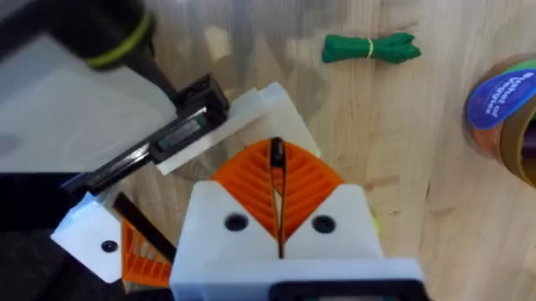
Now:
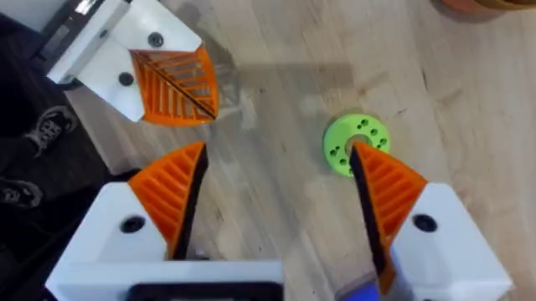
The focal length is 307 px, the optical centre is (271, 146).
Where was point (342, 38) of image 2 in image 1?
[371, 136]
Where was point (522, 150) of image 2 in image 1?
[479, 266]
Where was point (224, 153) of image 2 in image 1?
hidden
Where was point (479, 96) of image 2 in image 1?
[465, 217]
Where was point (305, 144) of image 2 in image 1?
hidden
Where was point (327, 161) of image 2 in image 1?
hidden
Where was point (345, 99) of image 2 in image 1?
hidden
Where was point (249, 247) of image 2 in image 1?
hidden
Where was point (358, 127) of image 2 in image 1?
hidden
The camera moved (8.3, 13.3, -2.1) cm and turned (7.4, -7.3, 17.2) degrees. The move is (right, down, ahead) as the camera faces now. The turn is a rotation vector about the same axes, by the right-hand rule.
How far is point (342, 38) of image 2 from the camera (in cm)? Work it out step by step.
Same point in image 1: (371, 136)
Lens distortion: small
With the camera's turn undone = (371, 136) rotated by (-7.4, 7.3, -17.2) degrees = (414, 139)
Shift in y = 139 - 38 = 101 px
Pixels from centre = 139 - 146 = -7 px
Depth = (focal length * move down - pixels from centre * move ahead) / shift = (307 * 13.3 - (-7) * (-2.1)) / 101 = (4083.1 - 14.7) / 101 = 4068.4 / 101 = 40.3 cm
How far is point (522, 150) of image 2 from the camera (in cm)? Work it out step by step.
Same point in image 1: (479, 266)
Lens distortion: small
With the camera's turn undone = (479, 266) rotated by (-7.4, 7.3, -17.2) degrees = (593, 244)
Shift in y = 244 - 150 = 94 px
Pixels from centre = 244 - 146 = 98 px
Depth = (focal length * move down - pixels from centre * move ahead) / shift = (307 * 13.3 - 98 * (-2.1)) / 94 = (4083.1 - (-205.8)) / 94 = 4288.9 / 94 = 45.6 cm
